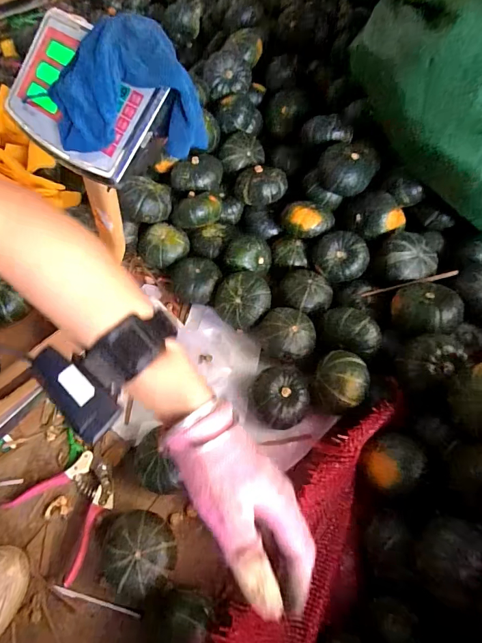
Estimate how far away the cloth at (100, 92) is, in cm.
46.8
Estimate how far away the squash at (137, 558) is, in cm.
50.3
